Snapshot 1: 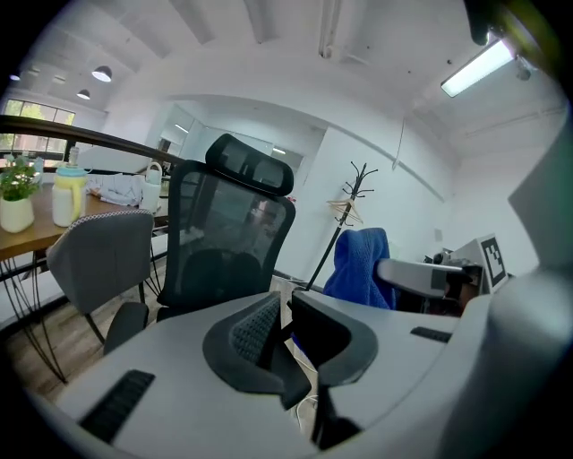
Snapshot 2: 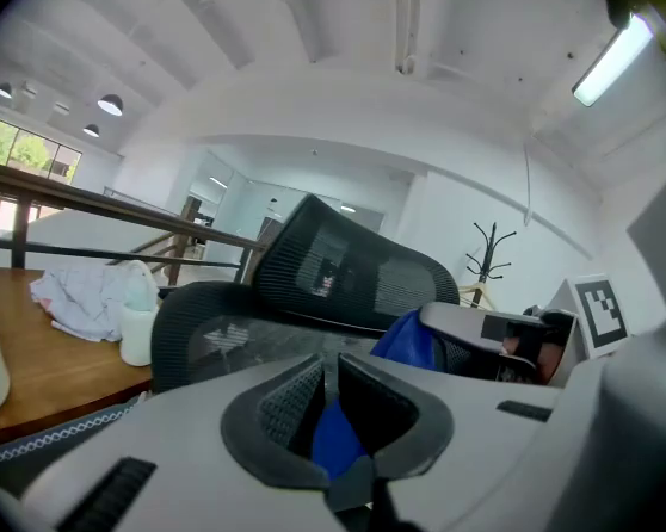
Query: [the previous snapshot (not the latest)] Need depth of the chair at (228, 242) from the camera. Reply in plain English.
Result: 508 millimetres.
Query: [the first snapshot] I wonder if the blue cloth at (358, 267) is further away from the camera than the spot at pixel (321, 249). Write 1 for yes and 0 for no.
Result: 0
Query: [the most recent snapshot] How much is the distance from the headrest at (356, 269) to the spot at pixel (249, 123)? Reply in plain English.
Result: Around 2511 millimetres, point to point.
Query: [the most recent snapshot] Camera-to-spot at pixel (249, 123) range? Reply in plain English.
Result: Roughly 1734 millimetres from the viewpoint.
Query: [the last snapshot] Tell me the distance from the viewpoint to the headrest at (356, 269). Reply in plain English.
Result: Roughly 259 millimetres.
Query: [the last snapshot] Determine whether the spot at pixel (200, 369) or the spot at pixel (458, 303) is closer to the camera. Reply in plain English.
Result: The nearer one is the spot at pixel (200, 369).
